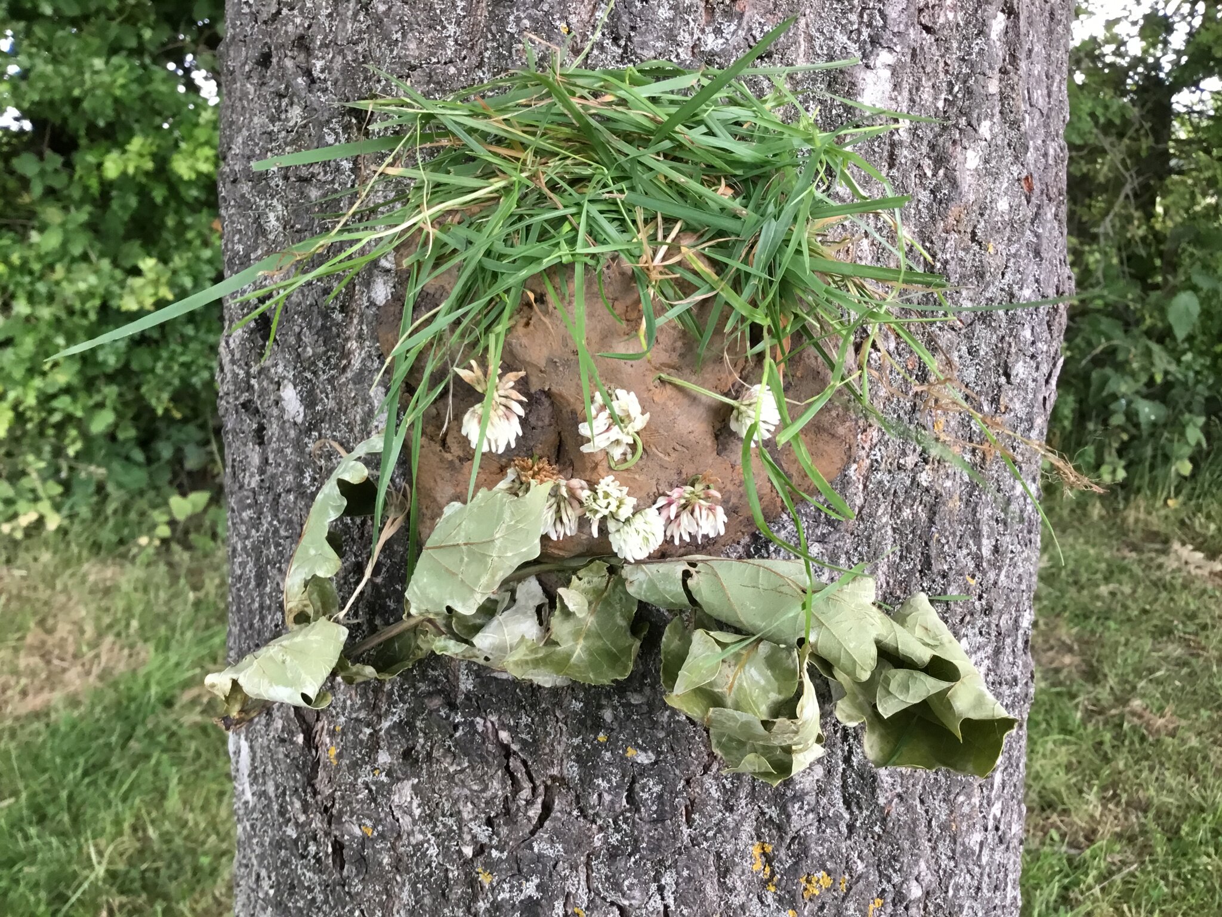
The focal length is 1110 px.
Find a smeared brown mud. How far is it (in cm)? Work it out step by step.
Position in the image: (669, 409)
Edges: (383, 350), (852, 438)
Span in the image = sqrt((852 - 383)^2 + (438 - 350)^2) = 477 px
Real span: about 14.4 cm
Depth = focal length * real span / span in the image = 1110 * 14.4 / 477 = 33.5 cm
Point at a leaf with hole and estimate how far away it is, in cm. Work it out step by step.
Position in the image: (286, 667)
Edges: (214, 694), (346, 639)
Span in the image = sqrt((346 - 214)^2 + (694 - 639)^2) = 143 px
Real span: about 4.4 cm
Depth = focal length * real span / span in the image = 1110 * 4.4 / 143 = 34.2 cm
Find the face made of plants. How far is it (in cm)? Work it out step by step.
Position in the image: (707, 299)
Edges: (488, 87), (781, 777)
Span in the image = sqrt((781 - 488)^2 + (777 - 87)^2) = 750 px
Real span: about 22.5 cm
Depth = focal length * real span / span in the image = 1110 * 22.5 / 750 = 33.3 cm
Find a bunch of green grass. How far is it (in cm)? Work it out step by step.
Position in the image: (632, 203)
Edges: (89, 342), (940, 284)
Span in the image = sqrt((940 - 89)^2 + (342 - 284)^2) = 853 px
Real span: about 25.1 cm
Depth = focal length * real span / span in the image = 1110 * 25.1 / 853 = 32.7 cm
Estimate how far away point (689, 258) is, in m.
0.319
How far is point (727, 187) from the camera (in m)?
0.331
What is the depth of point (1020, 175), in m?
0.416
